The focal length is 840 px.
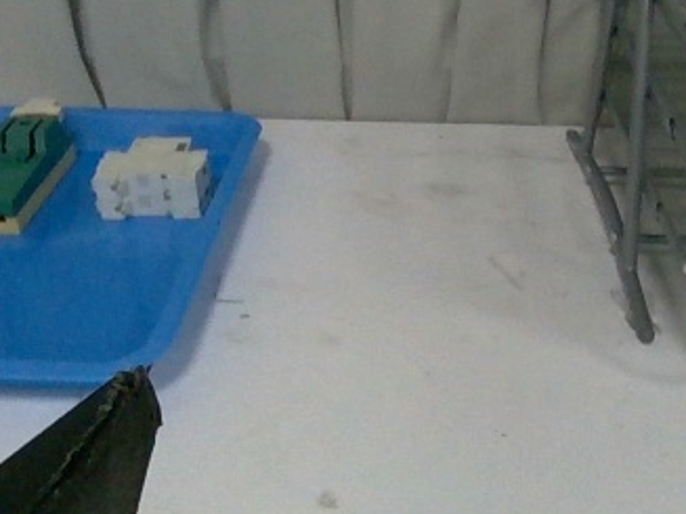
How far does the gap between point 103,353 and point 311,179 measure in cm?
24.2

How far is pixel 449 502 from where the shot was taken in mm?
417

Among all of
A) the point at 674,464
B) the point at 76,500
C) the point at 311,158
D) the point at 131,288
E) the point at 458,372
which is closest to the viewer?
the point at 76,500

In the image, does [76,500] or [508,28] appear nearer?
[76,500]

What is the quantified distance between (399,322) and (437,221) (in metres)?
0.127

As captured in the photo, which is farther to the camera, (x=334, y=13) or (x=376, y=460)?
(x=334, y=13)

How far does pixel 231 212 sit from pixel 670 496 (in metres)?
0.369

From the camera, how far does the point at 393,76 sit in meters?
0.735

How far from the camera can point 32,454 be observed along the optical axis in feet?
0.279

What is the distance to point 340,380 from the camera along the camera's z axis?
48.9cm

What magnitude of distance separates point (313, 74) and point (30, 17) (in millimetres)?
245

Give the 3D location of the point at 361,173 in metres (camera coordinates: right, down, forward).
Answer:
(0.016, -0.070, 0.698)

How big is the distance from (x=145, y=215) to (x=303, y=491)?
0.288m

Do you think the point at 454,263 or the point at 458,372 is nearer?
the point at 458,372

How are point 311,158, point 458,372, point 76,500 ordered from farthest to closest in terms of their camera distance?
point 311,158
point 458,372
point 76,500

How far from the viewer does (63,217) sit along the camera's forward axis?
64.1 cm

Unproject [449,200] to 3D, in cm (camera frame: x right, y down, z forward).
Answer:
(8.5, -4.5, 66.1)

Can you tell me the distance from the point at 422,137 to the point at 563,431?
368 millimetres

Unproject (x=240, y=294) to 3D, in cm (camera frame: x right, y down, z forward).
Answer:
(-6.7, 2.4, 55.9)

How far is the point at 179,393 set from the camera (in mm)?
483

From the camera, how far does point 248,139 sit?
0.698 metres

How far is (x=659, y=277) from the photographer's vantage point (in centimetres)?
57.1

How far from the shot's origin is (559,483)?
1.393 ft
